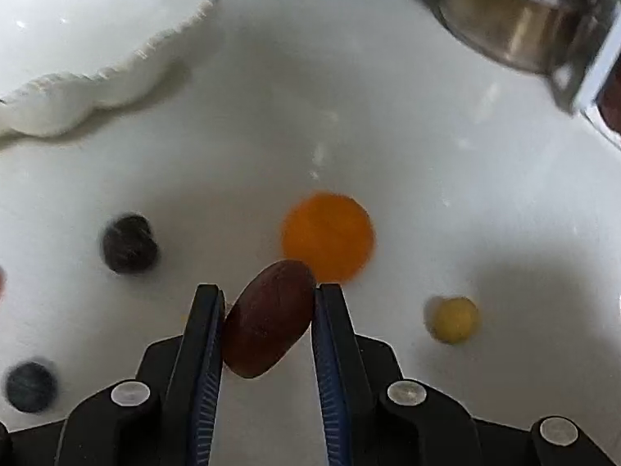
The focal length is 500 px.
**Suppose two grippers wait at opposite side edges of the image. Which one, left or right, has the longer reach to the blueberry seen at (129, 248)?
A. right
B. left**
A

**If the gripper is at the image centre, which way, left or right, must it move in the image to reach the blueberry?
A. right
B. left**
B

